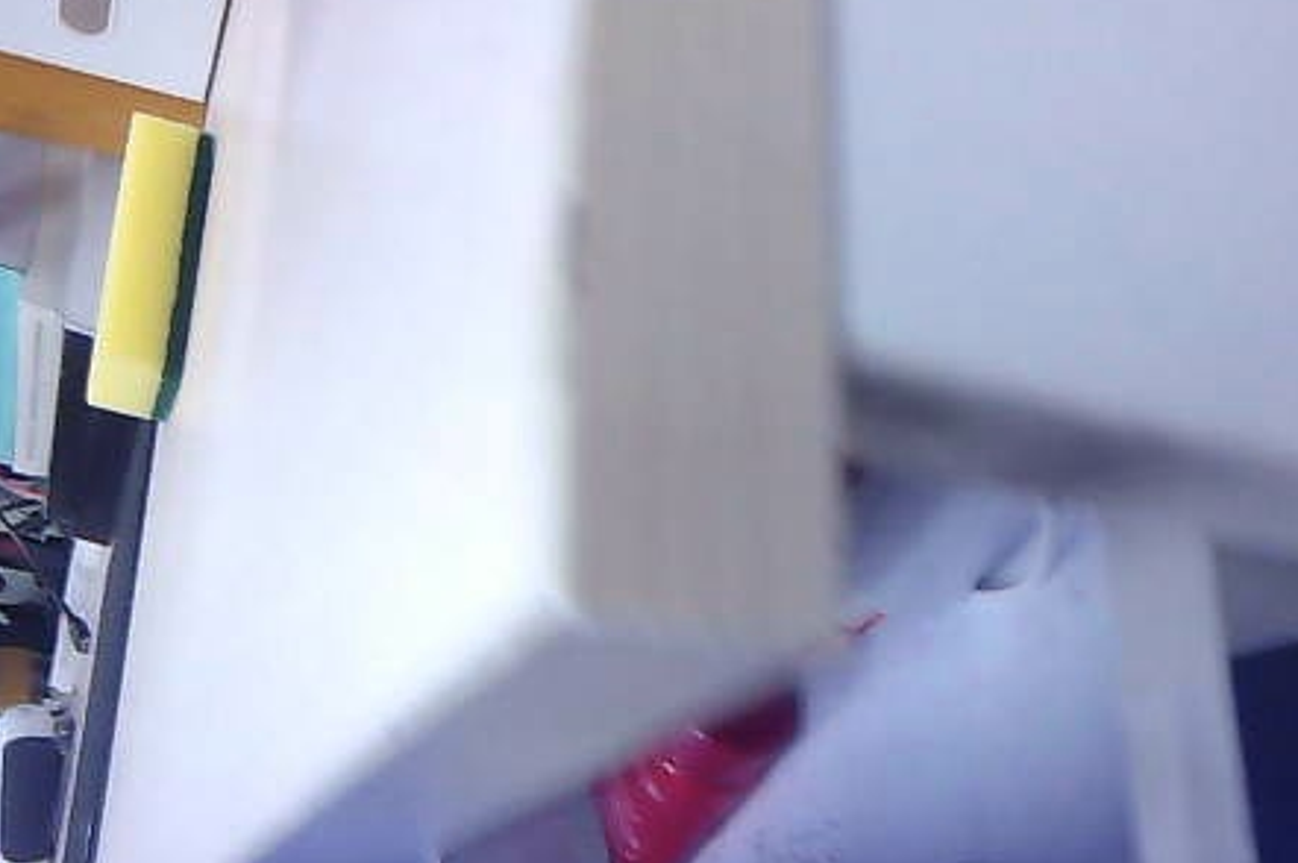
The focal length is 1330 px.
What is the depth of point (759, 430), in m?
0.094
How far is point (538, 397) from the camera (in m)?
0.097
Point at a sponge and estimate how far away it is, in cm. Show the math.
Location: (154, 253)
Opposite edges: (129, 412), (173, 122)
Size in pixels = √((173 − 129)² + (412 − 122)²) = 293 px
Real size ≈ 11.3 cm
Distance from the camera = focal length × real size ÷ size in pixels = 1330 × 11.3 ÷ 293 = 51.3 cm
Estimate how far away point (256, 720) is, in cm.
20.2
